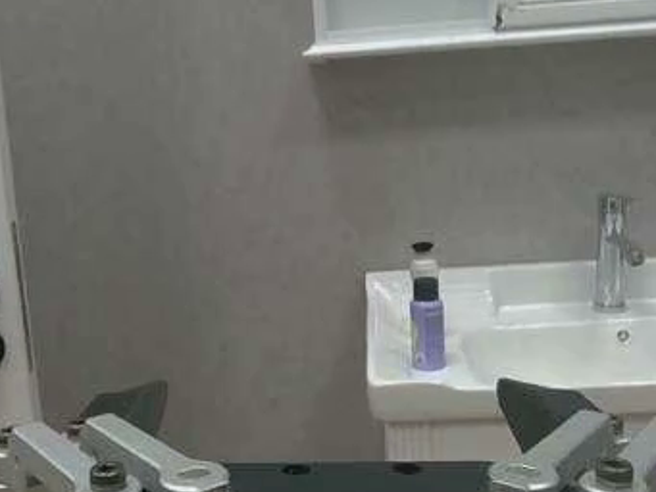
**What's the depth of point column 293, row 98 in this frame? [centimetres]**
129.1 cm

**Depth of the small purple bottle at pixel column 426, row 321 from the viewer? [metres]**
1.014 m

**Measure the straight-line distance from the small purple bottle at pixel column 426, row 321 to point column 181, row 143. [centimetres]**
56.5 cm

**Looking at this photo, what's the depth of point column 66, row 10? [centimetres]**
128.3 cm

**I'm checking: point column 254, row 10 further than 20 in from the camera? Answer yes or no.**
Yes

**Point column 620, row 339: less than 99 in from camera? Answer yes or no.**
Yes

